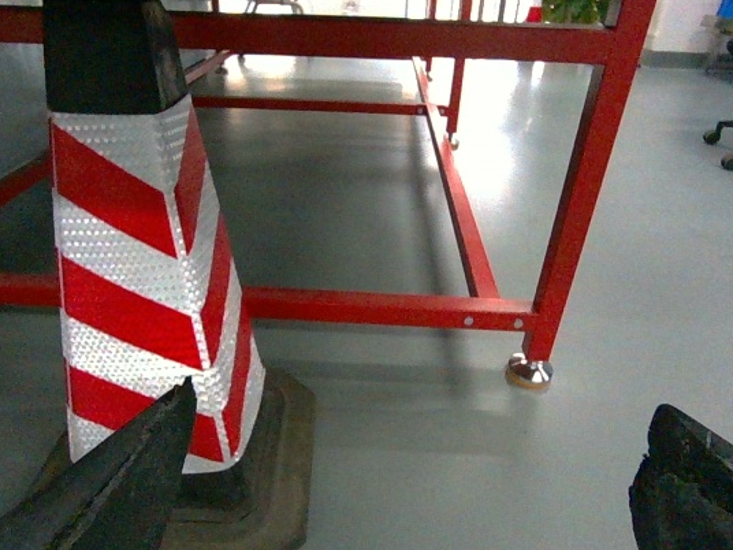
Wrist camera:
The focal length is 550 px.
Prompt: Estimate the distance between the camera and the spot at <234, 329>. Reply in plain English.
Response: The spot at <234, 329> is at a depth of 65.2 cm.

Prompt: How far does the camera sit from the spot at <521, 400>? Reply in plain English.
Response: The depth of the spot at <521, 400> is 90.3 cm.

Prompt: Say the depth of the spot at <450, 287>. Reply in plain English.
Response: From the lens, the spot at <450, 287> is about 116.3 cm away.

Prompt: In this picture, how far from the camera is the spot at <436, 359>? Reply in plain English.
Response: The depth at the spot at <436, 359> is 98.1 cm.

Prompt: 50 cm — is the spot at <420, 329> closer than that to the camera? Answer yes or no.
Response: No.

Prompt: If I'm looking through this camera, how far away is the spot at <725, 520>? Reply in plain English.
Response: The spot at <725, 520> lies at roughly 7.7 cm from the camera.

